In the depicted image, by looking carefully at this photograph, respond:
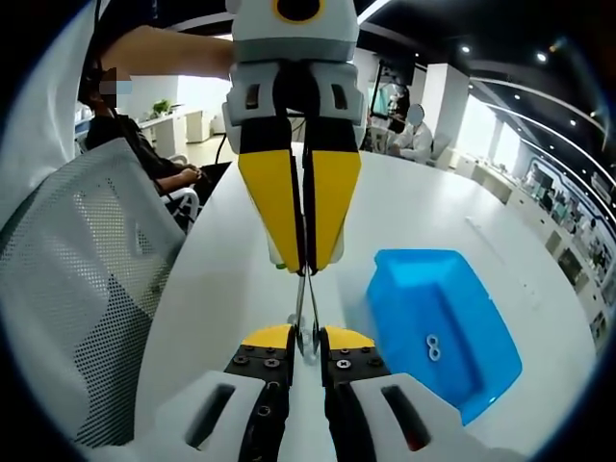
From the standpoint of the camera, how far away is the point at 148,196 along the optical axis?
0.596 ft

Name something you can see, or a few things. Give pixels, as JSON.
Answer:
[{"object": "tweezers", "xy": [315, 308]}]

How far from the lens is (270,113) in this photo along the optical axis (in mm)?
81

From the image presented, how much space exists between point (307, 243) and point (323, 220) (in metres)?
0.011

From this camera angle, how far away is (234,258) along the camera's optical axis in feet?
0.724

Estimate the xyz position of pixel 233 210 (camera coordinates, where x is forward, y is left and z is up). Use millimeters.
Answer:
(297, 117, 39)

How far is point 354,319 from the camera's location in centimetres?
17.8

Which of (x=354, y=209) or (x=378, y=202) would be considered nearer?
(x=354, y=209)

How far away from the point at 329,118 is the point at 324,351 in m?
0.109

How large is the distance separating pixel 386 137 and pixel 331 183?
7.729 feet

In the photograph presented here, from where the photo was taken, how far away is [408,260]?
18.5 centimetres

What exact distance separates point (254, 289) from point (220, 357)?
77 millimetres

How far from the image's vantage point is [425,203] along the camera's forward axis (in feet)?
1.382

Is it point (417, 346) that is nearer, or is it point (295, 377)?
point (295, 377)

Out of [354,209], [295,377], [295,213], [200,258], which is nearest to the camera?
[295,213]

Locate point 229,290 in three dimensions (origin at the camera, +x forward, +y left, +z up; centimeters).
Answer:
(18.5, 7.9, -5.4)

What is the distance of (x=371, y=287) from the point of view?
0.629ft

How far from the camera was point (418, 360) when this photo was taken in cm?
14.0
